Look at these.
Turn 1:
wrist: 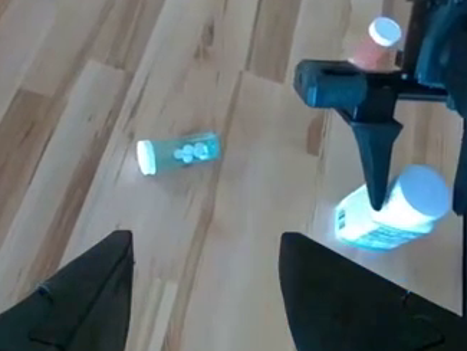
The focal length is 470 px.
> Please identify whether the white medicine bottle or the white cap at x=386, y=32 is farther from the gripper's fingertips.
the white cap
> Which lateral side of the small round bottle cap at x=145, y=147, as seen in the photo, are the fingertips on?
right
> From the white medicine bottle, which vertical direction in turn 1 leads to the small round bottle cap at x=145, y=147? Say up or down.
up
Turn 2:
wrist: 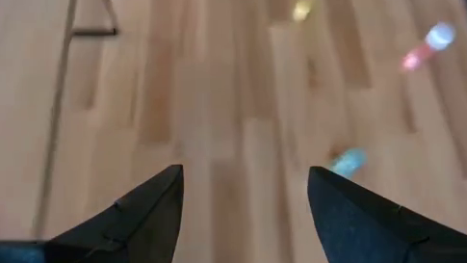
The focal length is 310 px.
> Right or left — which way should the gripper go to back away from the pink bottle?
left
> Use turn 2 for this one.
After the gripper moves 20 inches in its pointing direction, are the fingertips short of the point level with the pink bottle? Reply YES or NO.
NO
